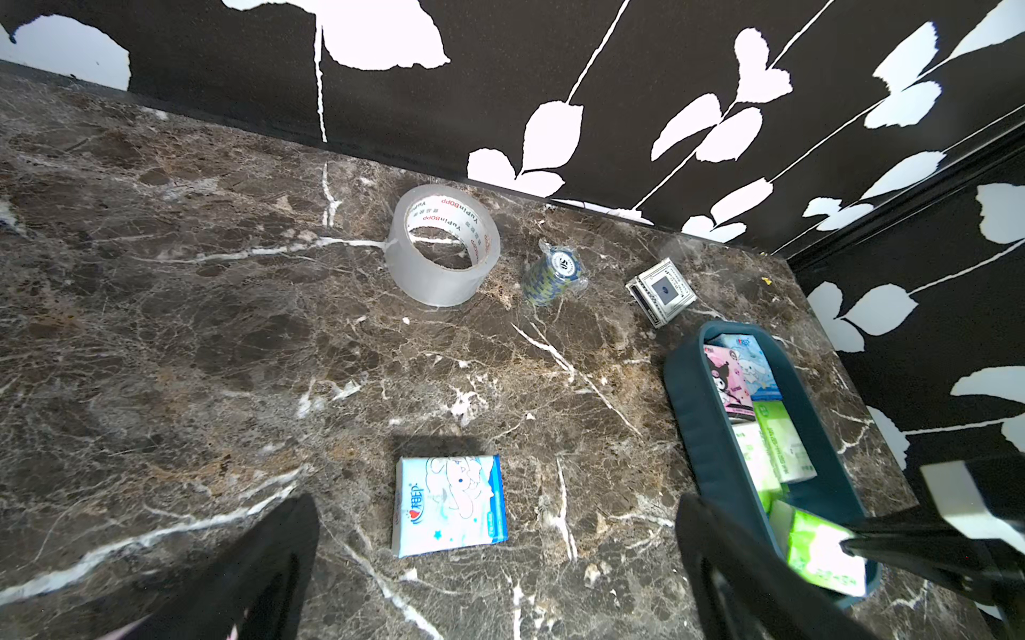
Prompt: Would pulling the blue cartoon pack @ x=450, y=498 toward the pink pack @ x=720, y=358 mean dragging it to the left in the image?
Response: no

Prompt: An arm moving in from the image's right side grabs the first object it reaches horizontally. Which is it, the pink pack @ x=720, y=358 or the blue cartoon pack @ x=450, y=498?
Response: the pink pack

